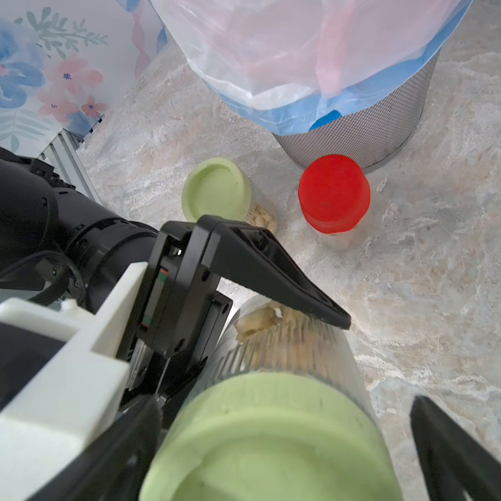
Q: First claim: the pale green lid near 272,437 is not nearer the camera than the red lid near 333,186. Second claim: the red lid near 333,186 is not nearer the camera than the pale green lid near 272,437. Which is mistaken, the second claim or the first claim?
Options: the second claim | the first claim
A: the first claim
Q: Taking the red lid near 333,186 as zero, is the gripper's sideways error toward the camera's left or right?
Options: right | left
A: left
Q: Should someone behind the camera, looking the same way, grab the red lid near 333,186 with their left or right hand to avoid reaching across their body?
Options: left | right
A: right
